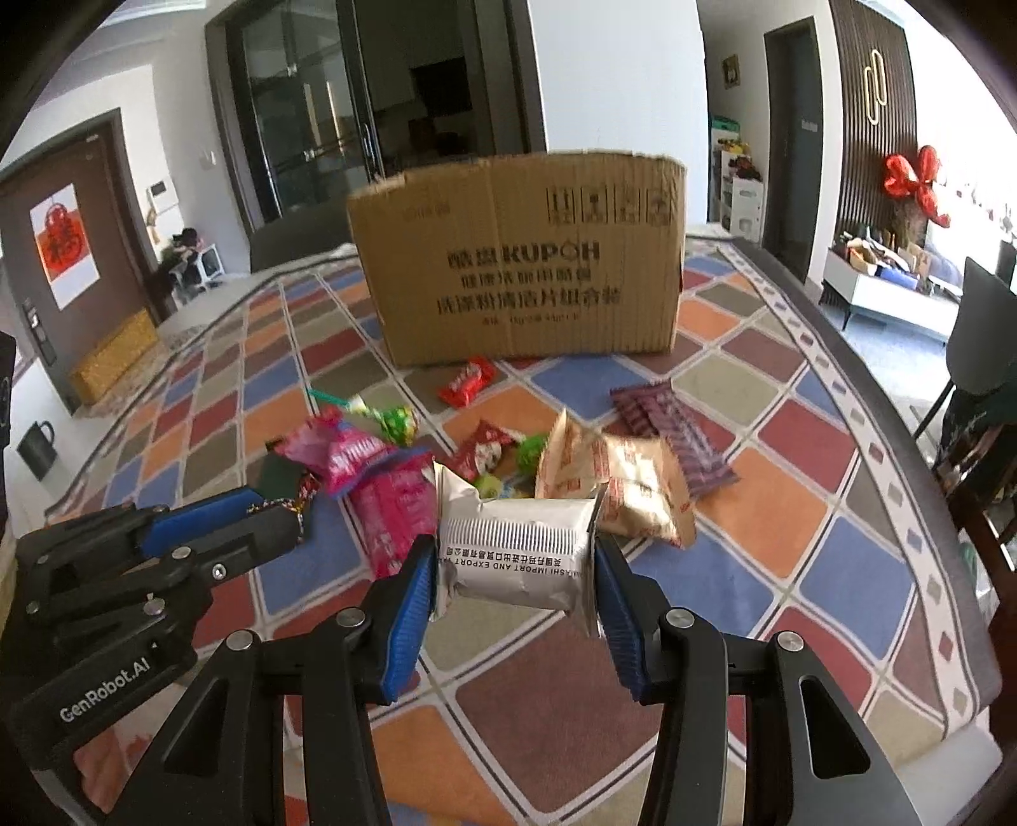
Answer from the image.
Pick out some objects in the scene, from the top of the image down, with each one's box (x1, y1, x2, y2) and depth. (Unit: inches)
1. cardboard box: [348, 152, 686, 366]; 9.5 in
2. red wrapped candy: [437, 357, 496, 408]; 10.9 in
3. purple snack packet: [610, 382, 739, 499]; 9.3 in
4. green lollipop: [308, 388, 418, 447]; 9.4 in
5. gold snack packet: [535, 410, 696, 548]; 6.6 in
6. red wrapped candy: [446, 419, 524, 483]; 8.3 in
7. pink candy packet: [348, 452, 437, 578]; 7.7 in

